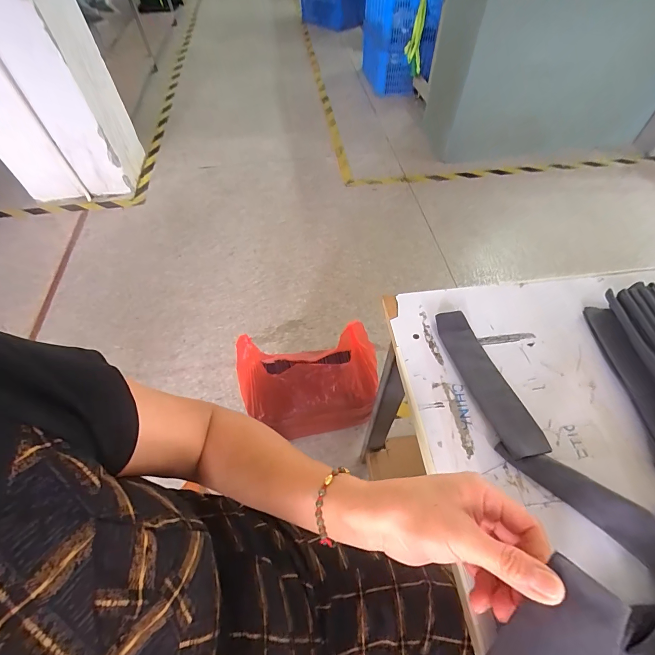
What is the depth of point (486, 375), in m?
0.385
